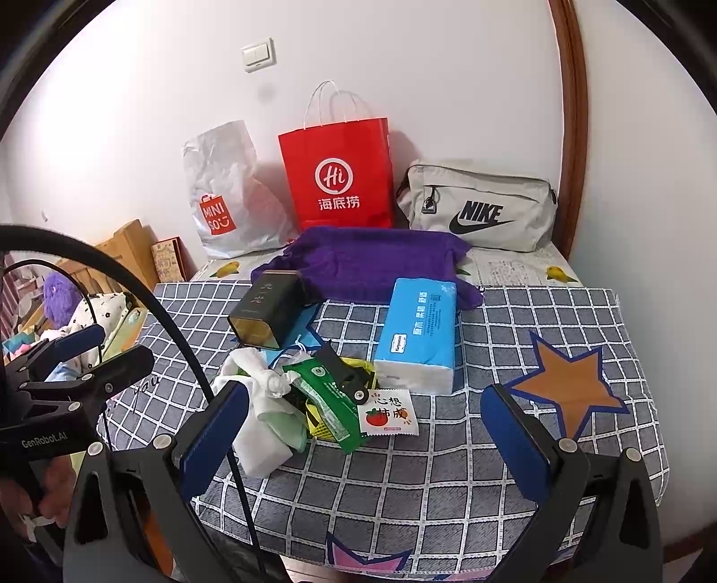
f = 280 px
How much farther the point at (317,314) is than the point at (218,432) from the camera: 37 centimetres.
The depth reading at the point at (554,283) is 43 centimetres.
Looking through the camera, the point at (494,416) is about 9 centimetres away.
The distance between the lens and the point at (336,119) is 57 centimetres.
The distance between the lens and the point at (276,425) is 26 centimetres.
